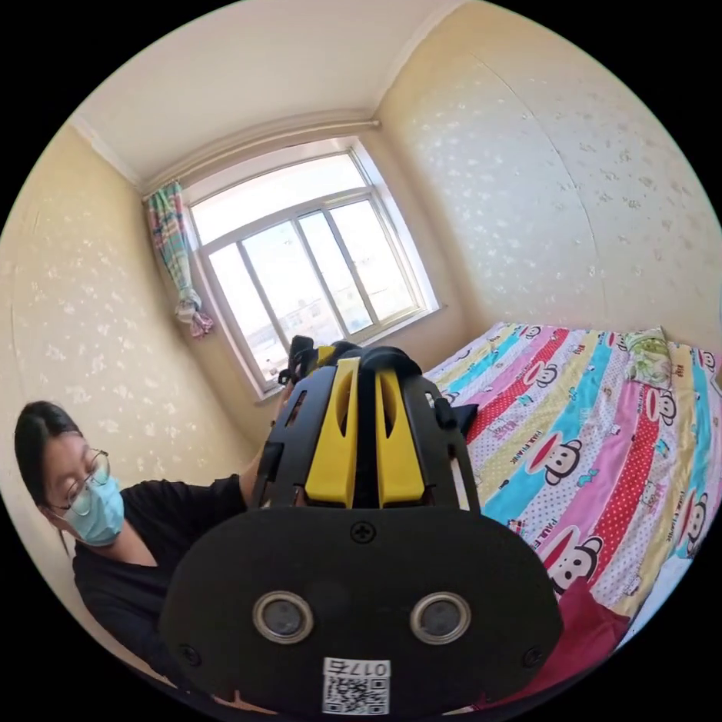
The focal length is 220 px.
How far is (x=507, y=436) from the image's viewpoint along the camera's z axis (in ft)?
2.379

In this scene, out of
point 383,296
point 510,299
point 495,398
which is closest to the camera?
point 495,398

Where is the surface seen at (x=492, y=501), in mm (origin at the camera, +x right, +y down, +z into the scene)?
(425, 450, 531)

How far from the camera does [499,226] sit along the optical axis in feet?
4.088

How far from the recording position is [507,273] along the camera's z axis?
1.397 m

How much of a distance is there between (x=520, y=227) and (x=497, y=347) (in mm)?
885

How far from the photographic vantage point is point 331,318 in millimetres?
1974

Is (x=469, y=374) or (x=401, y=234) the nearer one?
(x=469, y=374)

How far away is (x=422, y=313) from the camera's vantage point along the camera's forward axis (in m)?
1.994

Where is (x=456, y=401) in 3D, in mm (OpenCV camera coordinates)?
(517, 218, 1094)

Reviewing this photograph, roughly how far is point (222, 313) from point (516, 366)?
7.322 feet

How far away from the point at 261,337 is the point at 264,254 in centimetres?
77.0

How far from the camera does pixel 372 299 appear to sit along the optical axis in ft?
6.756

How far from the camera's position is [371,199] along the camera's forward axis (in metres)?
1.925

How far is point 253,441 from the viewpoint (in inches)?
68.16

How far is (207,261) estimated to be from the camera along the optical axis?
1557 millimetres

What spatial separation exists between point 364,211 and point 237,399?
7.152 ft

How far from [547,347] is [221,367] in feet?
7.838

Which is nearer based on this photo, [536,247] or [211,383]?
[536,247]

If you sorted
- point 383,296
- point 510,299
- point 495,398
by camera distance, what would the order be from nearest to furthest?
1. point 495,398
2. point 510,299
3. point 383,296

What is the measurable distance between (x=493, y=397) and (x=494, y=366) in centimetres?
32.0

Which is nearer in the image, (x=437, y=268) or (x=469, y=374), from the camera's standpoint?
(x=469, y=374)

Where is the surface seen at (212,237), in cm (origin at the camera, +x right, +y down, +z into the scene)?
(-139.3, -116.4, 157.4)
